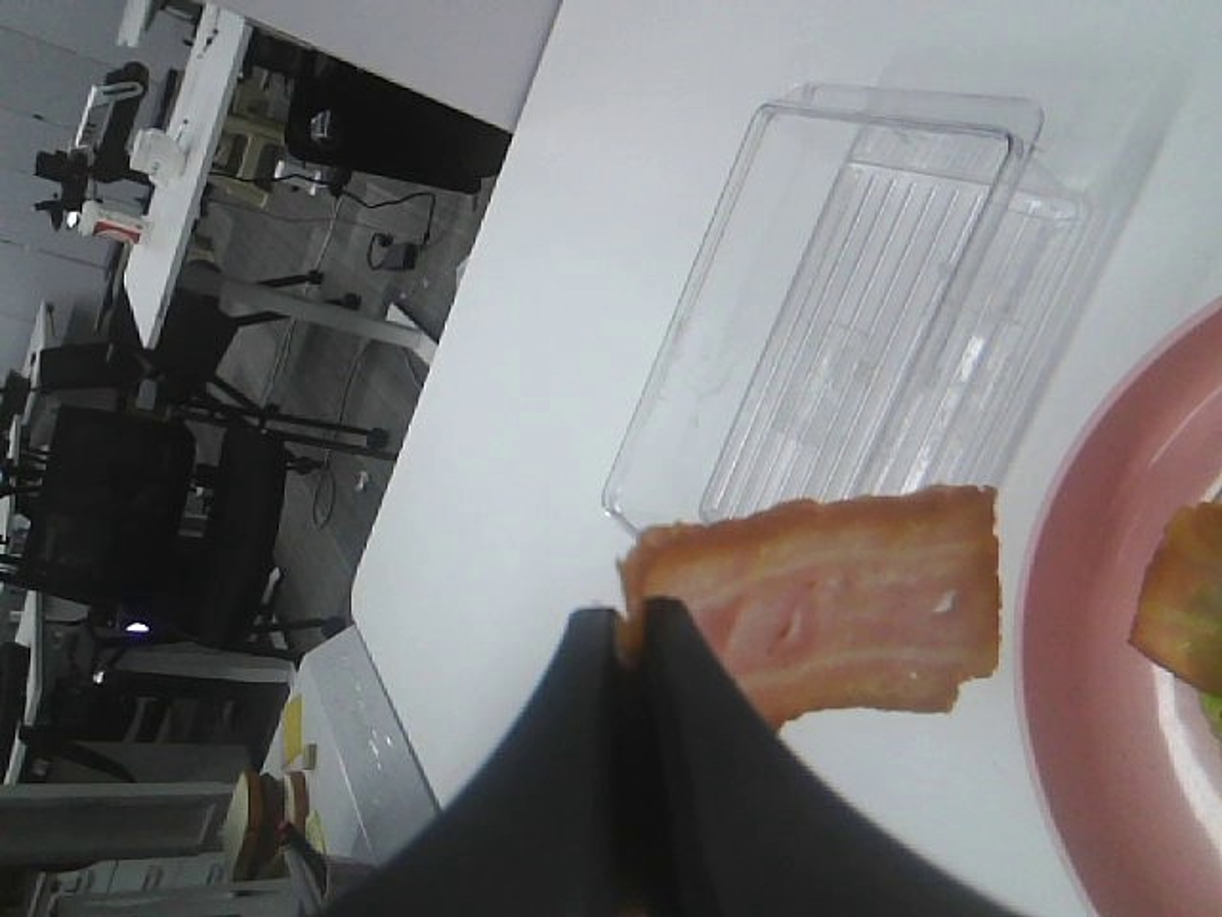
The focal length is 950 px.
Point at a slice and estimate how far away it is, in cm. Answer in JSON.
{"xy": [1177, 625], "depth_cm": 23.2}
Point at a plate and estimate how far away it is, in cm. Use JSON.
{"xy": [1127, 753], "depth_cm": 25.8}
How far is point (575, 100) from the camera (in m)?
0.63
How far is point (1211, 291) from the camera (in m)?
0.28
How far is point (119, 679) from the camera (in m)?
2.36
